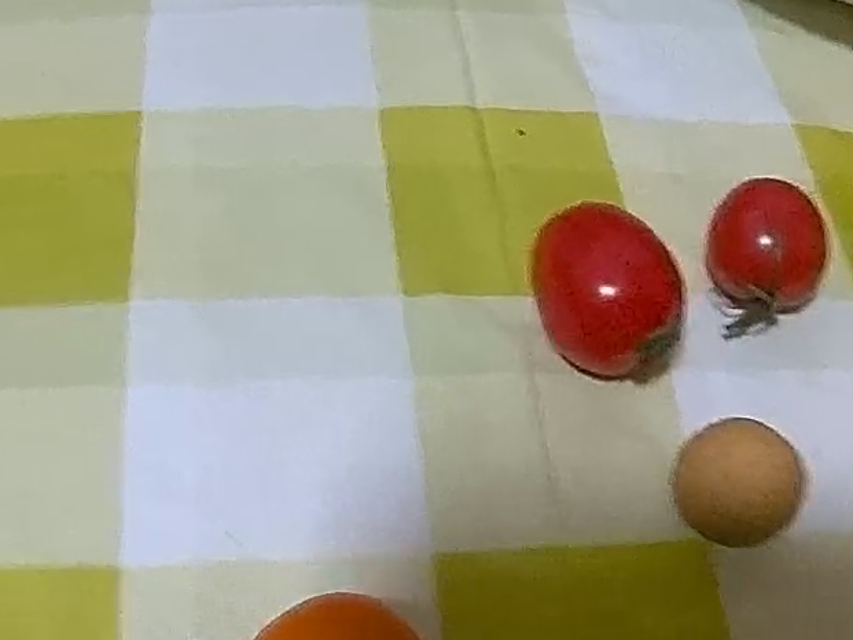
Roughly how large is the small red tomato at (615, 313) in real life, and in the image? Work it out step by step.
Actual size ≈ 3.6 cm
Endpoints: (579, 204), (637, 376)
Apparent size = √((637 - 579)² + (376 - 204)²) = 182 px
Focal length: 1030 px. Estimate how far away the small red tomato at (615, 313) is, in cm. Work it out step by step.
Depth = focal length × actual size / apparent size = 1030 × 3.6 / 182 = 20.4 cm
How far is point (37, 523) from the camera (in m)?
0.187
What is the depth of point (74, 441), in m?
0.195
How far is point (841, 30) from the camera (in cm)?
26.8
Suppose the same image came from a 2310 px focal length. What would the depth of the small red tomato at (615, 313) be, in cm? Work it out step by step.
Depth = focal length × actual size / apparent size = 2310 × 3.6 / 182 = 45.7 cm
